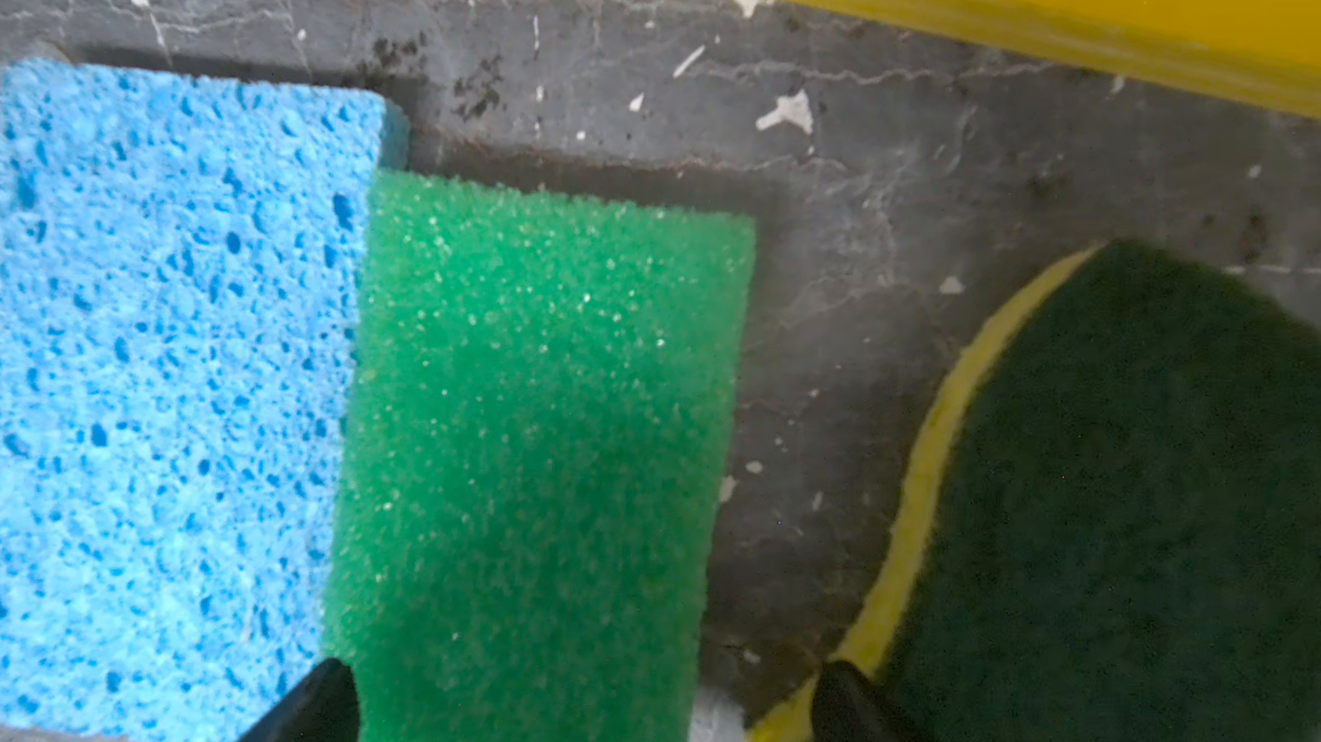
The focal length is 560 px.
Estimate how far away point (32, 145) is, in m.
0.105
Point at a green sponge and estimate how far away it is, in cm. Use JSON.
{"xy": [553, 318], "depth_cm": 9.6}
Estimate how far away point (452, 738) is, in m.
0.098
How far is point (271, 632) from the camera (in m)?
0.106
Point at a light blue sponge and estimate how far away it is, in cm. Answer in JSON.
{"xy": [176, 193], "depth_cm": 10.5}
